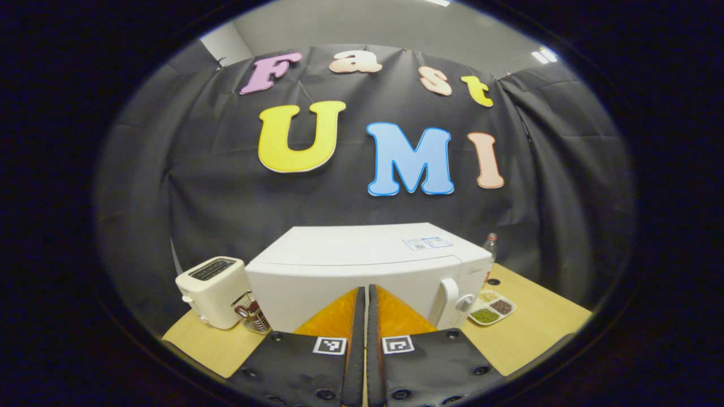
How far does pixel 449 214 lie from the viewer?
27.20 inches

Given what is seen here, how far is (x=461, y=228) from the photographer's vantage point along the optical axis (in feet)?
2.284

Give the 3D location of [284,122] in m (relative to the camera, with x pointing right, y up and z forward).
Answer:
(-0.300, 0.373, 0.582)

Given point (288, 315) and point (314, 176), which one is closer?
point (288, 315)

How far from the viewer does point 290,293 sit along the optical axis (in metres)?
0.230

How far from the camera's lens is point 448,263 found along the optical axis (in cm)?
25.6

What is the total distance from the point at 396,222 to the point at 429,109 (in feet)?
1.920

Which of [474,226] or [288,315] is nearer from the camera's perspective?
[288,315]

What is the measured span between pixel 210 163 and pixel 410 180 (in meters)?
0.821

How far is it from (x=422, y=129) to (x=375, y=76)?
36.3cm

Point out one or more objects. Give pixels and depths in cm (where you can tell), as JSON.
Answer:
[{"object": "microwave oven", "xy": [362, 272], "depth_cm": 24.1}, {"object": "toaster", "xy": [214, 291]}]

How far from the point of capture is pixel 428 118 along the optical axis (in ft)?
2.182

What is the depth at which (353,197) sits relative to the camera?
641 millimetres

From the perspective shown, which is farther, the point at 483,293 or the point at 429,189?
the point at 429,189

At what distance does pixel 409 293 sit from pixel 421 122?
718mm

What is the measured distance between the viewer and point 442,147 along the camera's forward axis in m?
0.676

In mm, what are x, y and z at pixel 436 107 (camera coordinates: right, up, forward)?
(341, 522, 666)

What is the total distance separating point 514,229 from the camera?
2.316 ft
